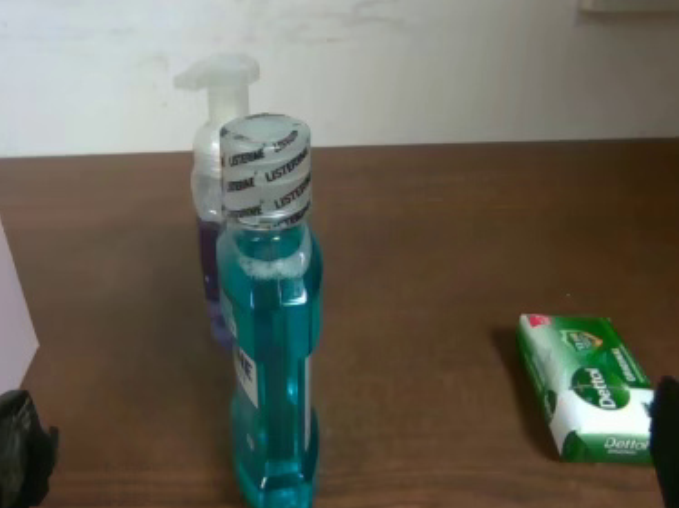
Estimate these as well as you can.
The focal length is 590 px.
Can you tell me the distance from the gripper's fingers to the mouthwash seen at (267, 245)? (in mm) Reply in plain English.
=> Straight-line range from the fingertips to the mouthwash seen at (267, 245): 113 millimeters.
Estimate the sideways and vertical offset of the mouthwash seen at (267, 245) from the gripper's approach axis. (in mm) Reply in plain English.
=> To line the gripper up with the mouthwash seen at (267, 245) in its own frame, it should move 19 millimeters to the left and 26 millimeters down.
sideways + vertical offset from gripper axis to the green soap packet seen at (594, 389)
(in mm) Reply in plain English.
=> Aligning the claw with the green soap packet seen at (594, 389) in gripper coordinates takes 134 millimeters to the right and 131 millimeters down.
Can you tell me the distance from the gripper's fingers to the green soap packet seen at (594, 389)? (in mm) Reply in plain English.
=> Straight-line range from the fingertips to the green soap packet seen at (594, 389): 244 millimeters.
